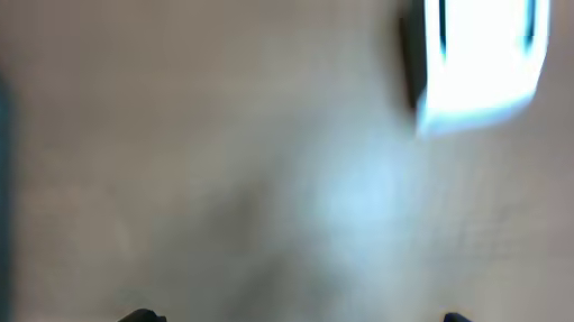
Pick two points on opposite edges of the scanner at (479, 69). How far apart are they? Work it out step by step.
True span ≈ 10.4 cm
Opposite edges: (406, 69), (541, 69)
Apparent span = 541 - 406 = 135 px
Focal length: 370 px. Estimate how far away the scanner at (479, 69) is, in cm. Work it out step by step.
Depth = focal length · true span / apparent span = 370 · 10.4 / 135 = 28.5 cm
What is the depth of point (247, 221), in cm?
33.0
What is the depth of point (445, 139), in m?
0.329
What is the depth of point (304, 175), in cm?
33.0
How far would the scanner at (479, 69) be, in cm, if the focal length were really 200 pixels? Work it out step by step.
Depth = focal length · true span / apparent span = 200 · 10.4 / 135 = 15.4 cm
